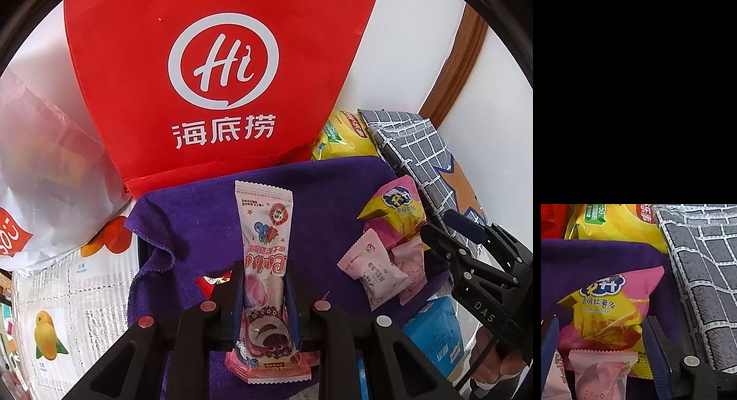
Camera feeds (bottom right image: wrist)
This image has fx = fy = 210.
**Question:** Looking at this photo, is the yellow bag at (617, 219) or the surface at (645, 294) farther from where the picture was taken?
**Answer:** the yellow bag at (617, 219)

**Question:** Looking at this photo, is the pale pink peach packet at (602, 389) or the surface at (659, 243) farther from where the picture was taken?
**Answer:** the surface at (659, 243)

**Question:** Looking at this photo, is the yellow-and-pink chip bag at (608, 311) or the surface at (625, 239) farther from where the picture was taken?
**Answer:** the surface at (625, 239)

**Question:** Looking at this photo, is the surface at (570, 220) or the surface at (727, 317) farther from where the picture was taken?
**Answer:** the surface at (570, 220)

**Question:** The surface at (583, 317): more than 3 inches from the lens or not? (yes/no)
**Answer:** yes

**Question:** How far is it from the pale pink peach packet at (602, 389) over to the yellow bag at (617, 219)?
**Answer:** around 8.0 inches

**Question:** What distance separates the surface at (563, 344) from the camera?
**Answer:** around 6.3 inches

